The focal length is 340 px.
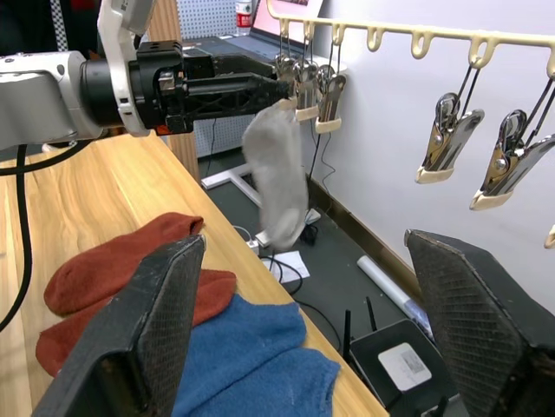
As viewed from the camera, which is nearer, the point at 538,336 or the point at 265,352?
the point at 538,336

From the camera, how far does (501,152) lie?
16.5 centimetres

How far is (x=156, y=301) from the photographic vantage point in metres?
0.068

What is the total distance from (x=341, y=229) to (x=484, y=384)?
1313mm

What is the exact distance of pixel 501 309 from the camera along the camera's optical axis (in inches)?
2.49

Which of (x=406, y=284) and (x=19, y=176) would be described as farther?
(x=406, y=284)

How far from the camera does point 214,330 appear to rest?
1.018 ft

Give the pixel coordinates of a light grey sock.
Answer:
(279,178)

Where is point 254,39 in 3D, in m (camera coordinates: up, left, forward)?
(0.624, 0.083, 1.250)

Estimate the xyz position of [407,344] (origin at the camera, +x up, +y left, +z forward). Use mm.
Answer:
(-392, -372, 951)

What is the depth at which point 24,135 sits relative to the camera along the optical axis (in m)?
0.221

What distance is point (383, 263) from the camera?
1199mm

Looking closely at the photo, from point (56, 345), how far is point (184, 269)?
285mm

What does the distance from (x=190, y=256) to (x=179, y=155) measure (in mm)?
521

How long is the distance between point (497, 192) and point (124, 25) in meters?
0.235

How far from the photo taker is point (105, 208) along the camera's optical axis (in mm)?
450

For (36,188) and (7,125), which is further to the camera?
(36,188)

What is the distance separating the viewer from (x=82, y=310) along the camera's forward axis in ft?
1.058
